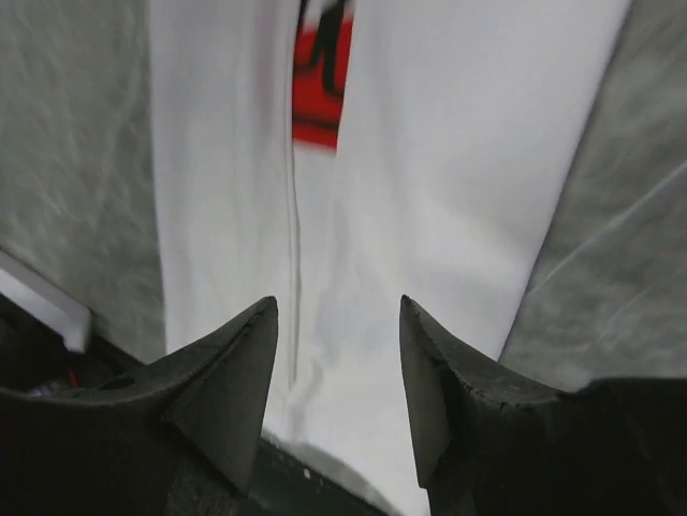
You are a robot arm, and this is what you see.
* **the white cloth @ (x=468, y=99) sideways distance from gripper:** Right: 5.9 cm
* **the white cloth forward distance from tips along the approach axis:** 10.1 cm
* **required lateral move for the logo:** Left
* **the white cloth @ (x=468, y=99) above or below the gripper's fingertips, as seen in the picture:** Above
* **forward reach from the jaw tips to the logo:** 14.1 cm
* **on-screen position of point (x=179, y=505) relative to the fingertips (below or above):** Below
